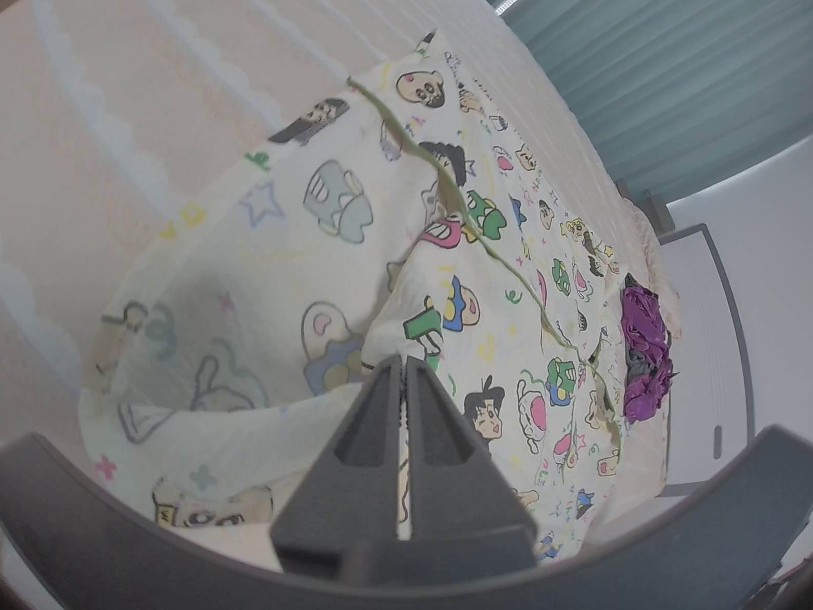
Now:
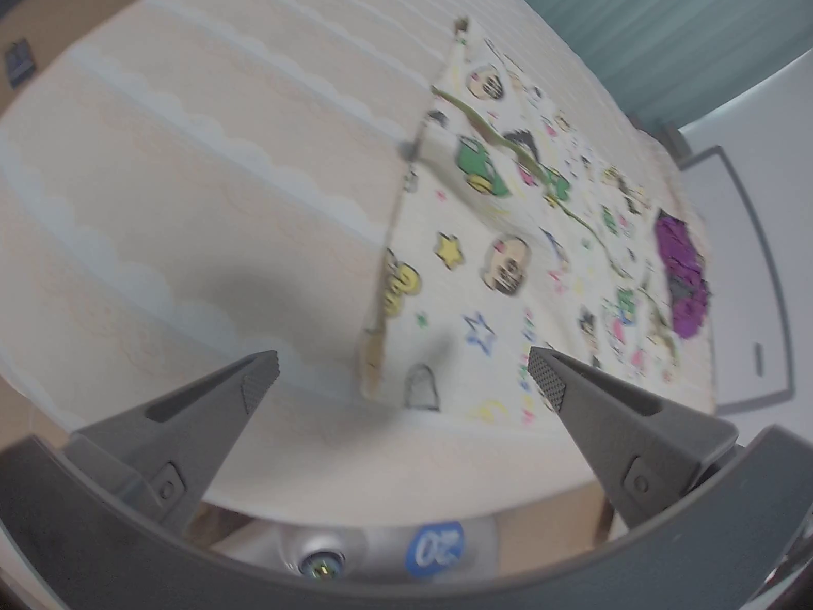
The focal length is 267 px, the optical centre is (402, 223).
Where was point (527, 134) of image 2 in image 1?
[457, 150]
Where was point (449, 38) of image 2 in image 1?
[407, 48]
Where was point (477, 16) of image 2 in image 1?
[458, 41]
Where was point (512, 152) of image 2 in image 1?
[428, 165]
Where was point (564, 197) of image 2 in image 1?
[494, 235]
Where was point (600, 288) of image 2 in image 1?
[521, 356]
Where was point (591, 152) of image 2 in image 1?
[555, 199]
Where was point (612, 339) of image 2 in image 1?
[526, 422]
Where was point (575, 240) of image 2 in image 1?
[496, 290]
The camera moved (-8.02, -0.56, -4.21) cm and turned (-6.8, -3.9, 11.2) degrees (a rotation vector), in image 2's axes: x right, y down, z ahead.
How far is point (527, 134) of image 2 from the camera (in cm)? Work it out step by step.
Same point in image 1: (457, 150)
Lens distortion: too large to triangulate
Estimated depth ≈ 24.5 cm
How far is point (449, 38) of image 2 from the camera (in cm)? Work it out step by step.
Same point in image 1: (407, 48)
Lens distortion: too large to triangulate
Estimated depth ≈ 29.7 cm
